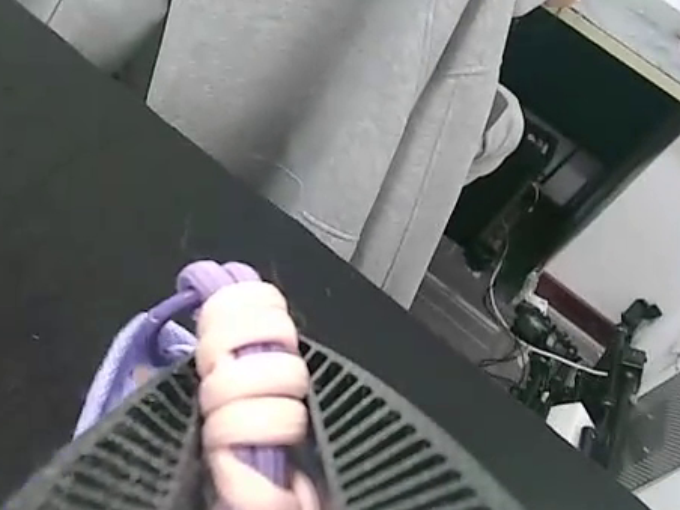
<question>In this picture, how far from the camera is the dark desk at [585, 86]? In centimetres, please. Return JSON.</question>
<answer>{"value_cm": 152.0}</answer>
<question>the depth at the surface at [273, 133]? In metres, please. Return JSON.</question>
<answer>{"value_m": 0.726}</answer>
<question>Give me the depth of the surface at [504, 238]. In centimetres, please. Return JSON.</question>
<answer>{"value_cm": 176.2}</answer>
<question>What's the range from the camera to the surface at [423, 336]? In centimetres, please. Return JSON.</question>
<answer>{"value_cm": 51.1}</answer>
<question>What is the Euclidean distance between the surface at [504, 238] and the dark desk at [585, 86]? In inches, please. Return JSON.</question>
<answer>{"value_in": 16.7}</answer>
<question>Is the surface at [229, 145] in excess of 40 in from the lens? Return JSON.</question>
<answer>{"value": false}</answer>
